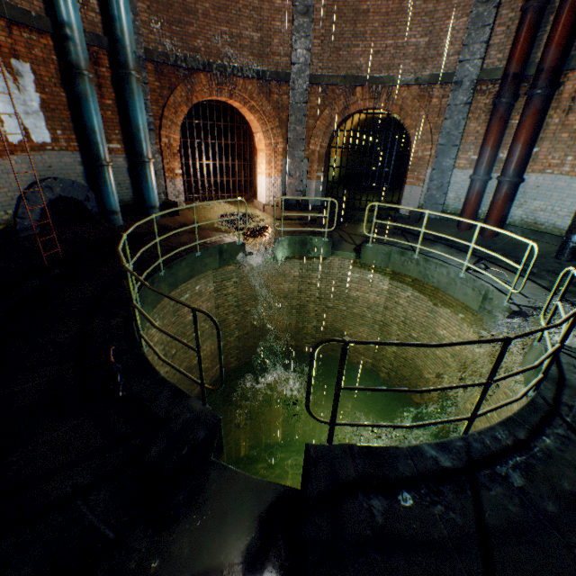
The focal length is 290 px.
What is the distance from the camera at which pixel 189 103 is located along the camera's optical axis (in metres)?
9.57

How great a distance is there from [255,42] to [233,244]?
7054mm

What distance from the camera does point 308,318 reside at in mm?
11148

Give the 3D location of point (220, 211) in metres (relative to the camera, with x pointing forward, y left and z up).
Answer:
(13.23, 3.08, 3.54)

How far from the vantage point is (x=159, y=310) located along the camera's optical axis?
277 inches

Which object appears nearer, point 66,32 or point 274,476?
point 66,32

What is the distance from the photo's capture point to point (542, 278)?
7.01 metres

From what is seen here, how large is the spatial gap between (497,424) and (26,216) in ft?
31.3

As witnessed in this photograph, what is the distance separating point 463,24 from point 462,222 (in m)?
5.86

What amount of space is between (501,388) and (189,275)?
7731mm

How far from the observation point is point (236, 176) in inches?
548

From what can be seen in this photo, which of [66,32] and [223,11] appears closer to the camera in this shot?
[66,32]

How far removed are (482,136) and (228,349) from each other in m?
11.0

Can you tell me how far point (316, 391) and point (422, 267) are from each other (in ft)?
24.0

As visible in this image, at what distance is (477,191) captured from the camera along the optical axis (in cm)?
923

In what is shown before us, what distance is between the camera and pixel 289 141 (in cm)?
1109

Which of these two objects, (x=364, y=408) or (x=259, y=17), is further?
(x=364, y=408)

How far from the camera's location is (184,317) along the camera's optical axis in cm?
820

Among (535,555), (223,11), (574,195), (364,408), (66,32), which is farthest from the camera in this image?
(364,408)

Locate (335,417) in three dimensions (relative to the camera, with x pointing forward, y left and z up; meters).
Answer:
(2.71, -0.44, -1.21)

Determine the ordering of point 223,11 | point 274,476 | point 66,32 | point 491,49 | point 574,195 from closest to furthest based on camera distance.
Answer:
1. point 66,32
2. point 574,195
3. point 491,49
4. point 223,11
5. point 274,476

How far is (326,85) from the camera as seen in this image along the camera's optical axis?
10.5m

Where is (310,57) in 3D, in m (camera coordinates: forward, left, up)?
(10.12, -0.81, 8.11)
